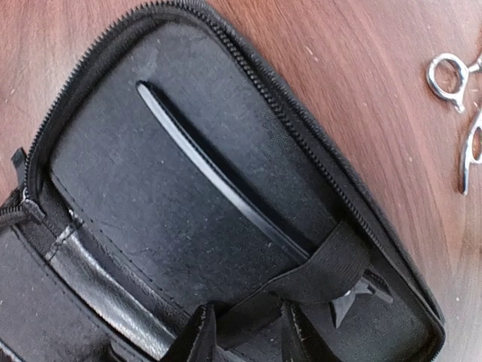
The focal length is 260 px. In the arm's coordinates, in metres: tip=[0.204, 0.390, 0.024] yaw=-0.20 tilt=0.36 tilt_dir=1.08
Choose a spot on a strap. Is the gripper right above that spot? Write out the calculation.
Strap: pixel (332, 271)
Where the gripper would land: (247, 307)
Error right in the image: about 0.033 m
Error up in the image: about 0.016 m
Image right, in the arm's axes = (cos(yaw), sin(yaw)) = (cos(-0.20), sin(-0.20)) = (0.980, -0.199)
Image up, in the arm's axes = (-sin(yaw), cos(yaw)) = (0.199, 0.980)
Move = error right * image right + error up * image up = 0.033 * (0.980, -0.199) + 0.016 * (0.199, 0.980) = (0.036, 0.009) m
Target = tip + move = (0.204, 0.390) + (0.036, 0.009) = (0.240, 0.399) m
Length of the move = sqrt(0.036^2 + 0.009^2) = 0.037 m
Lined up (within 0.02 m)? 0.037 >= 0.02, so no
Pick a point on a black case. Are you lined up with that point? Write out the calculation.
Black case: pixel (141, 219)
Where the gripper would land: (247, 307)
Error right in the image: about -0.042 m
Error up in the image: about 0.040 m
Image right, in the arm's axes = (cos(yaw), sin(yaw)) = (cos(-0.20), sin(-0.20)) = (0.980, -0.199)
Image up, in the arm's axes = (-sin(yaw), cos(yaw)) = (0.199, 0.980)
Move = error right * image right + error up * image up = -0.042 * (0.980, -0.199) + 0.040 * (0.199, 0.980) = (-0.033, 0.048) m
Target = tip + move = (0.204, 0.390) + (-0.033, 0.048) = (0.171, 0.438) m
Length of the move = sqrt((-0.033)^2 + 0.048^2) = 0.058 m
Lined up (within 0.02 m)? 0.058 >= 0.02, so no
